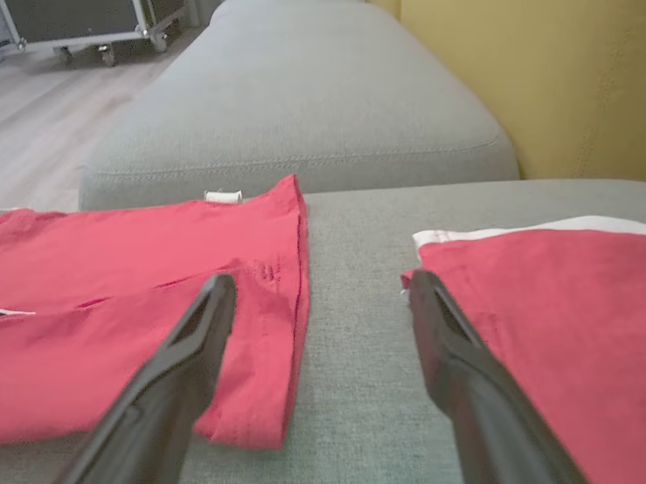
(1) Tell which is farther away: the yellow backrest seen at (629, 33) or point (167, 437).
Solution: The yellow backrest seen at (629, 33) is more distant.
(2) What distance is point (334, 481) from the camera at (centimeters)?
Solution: 15.7 cm from the camera.
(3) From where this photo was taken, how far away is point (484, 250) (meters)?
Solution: I'd estimate 0.210 m.
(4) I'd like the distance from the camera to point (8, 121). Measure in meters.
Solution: Approximately 1.707 m.
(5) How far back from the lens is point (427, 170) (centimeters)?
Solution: Maybe 50.4 cm.
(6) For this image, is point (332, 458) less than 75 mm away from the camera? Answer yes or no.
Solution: no
